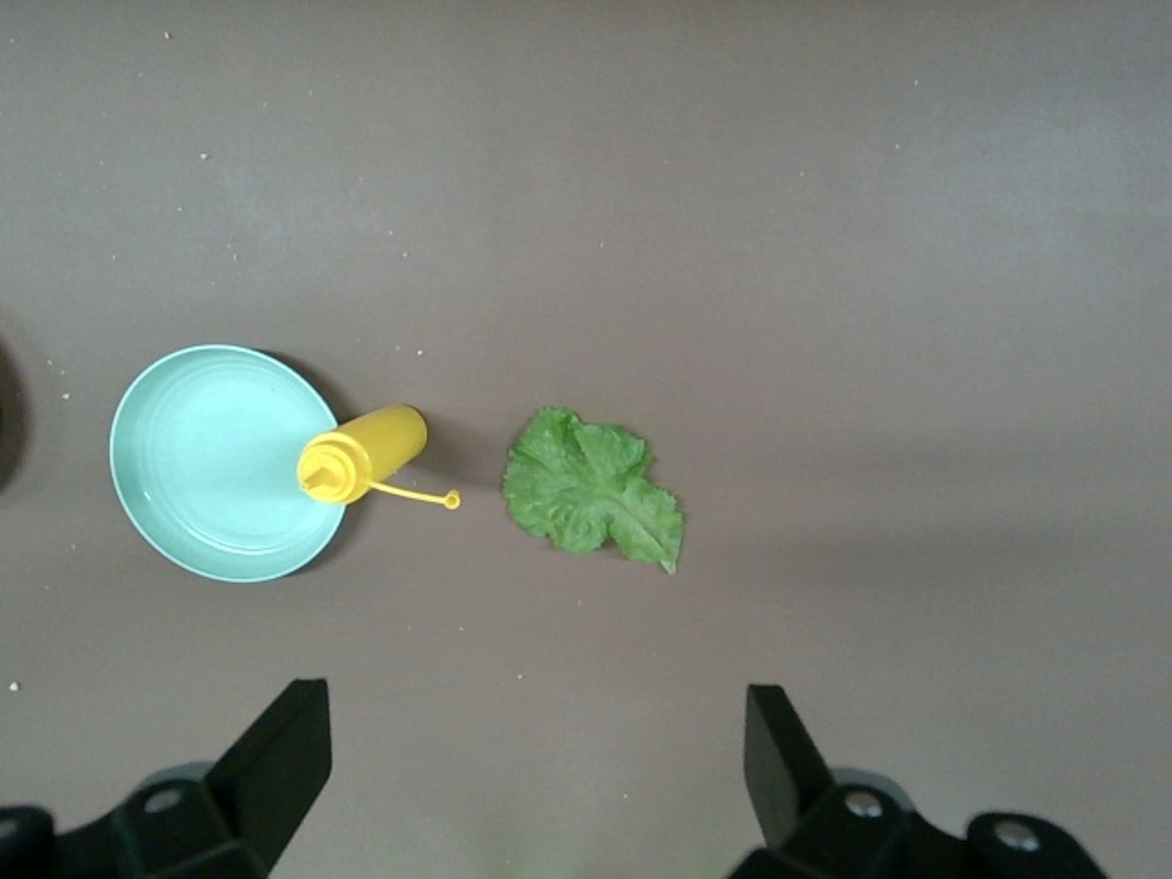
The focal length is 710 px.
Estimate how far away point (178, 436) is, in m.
0.588
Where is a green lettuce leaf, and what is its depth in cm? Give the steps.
Pixel: (579, 493)
Opposite edges: (508, 465), (677, 508)
Size in pixels = sqrt((677 - 508)^2 + (508 - 465)^2) = 174 px
Actual size ≈ 14.2 cm
Distance from the camera = focal length * actual size / size in pixels = 710 * 14.2 / 174 = 57.9 cm
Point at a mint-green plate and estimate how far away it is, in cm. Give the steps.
Pixel: (213, 429)
Opposite edges: (215, 347), (235, 580)
Size in pixels = sqrt((235 - 215)^2 + (580 - 347)^2) = 234 px
Actual size ≈ 19.5 cm
Distance from the camera = focal length * actual size / size in pixels = 710 * 19.5 / 234 = 59.2 cm
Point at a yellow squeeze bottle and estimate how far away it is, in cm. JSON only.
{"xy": [348, 462], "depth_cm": 43.8}
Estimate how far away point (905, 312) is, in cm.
55.0
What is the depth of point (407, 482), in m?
0.594
